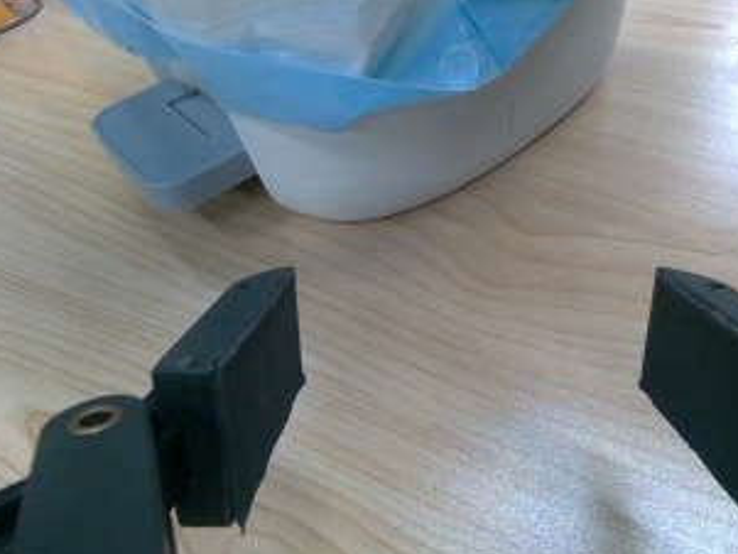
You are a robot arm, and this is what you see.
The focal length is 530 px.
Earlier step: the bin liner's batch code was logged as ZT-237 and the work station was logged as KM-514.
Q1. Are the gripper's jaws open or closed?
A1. The gripper's jaws are open, with a wide gap between them.

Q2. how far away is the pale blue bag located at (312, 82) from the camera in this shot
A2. 12.8 cm, roughly.

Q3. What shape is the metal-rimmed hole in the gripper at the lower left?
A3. The metal-rimmed hole is round.

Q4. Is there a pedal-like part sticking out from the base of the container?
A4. Yes, a ridged pedal-like part sticks out from the base.

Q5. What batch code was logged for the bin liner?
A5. The bin liner's batch code was logged as ZT-237.

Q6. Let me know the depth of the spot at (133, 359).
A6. 16.9 cm from the camera.

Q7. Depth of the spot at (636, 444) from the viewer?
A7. 12.4 cm from the camera.

